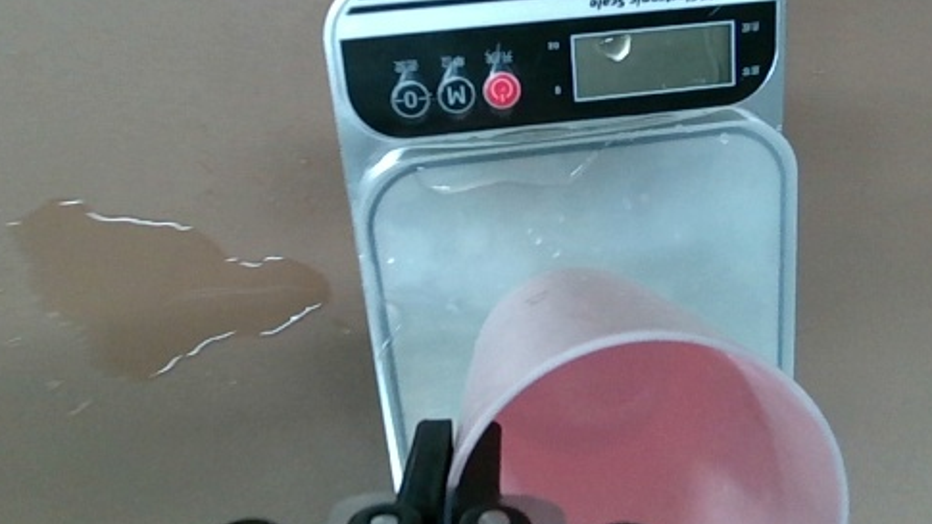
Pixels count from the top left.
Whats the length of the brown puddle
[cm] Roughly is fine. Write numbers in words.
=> Nine centimetres.
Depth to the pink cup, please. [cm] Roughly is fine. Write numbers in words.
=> Twenty-one centimetres.
